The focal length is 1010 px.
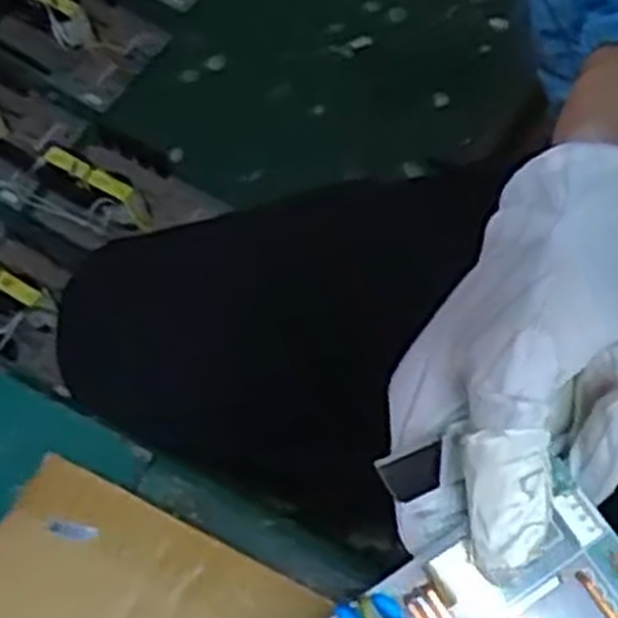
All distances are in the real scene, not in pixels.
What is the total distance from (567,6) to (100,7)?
83.0 centimetres

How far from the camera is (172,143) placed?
1.029m

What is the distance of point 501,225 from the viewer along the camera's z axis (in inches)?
11.95

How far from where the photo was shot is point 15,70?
1116mm

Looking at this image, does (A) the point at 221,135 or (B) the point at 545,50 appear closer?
(B) the point at 545,50

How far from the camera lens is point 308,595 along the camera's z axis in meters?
0.317

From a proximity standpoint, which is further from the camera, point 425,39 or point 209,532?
point 425,39

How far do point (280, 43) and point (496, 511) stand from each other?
88.1 centimetres

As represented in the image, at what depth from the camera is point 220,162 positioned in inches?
40.36

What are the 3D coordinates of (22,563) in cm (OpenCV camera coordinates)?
(-9.1, 8.2, 33.3)

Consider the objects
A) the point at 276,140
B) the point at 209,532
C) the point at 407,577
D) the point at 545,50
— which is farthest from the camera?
the point at 276,140

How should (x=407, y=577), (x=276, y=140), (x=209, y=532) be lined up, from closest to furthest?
(x=407, y=577) → (x=209, y=532) → (x=276, y=140)

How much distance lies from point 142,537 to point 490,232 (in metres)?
0.149

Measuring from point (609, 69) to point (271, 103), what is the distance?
0.734 m

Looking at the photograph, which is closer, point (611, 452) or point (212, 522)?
point (611, 452)

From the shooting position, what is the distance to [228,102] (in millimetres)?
1054

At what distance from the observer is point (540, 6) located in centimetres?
36.9

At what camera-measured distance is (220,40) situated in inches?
43.36

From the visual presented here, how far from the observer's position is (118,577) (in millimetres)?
327

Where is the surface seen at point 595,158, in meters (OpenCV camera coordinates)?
(0.083, -0.044, 0.292)

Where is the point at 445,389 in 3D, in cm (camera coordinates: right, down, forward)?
(3.9, 2.3, 29.0)

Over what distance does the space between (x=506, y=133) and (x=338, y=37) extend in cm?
19.8

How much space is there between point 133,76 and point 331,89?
8.10 inches
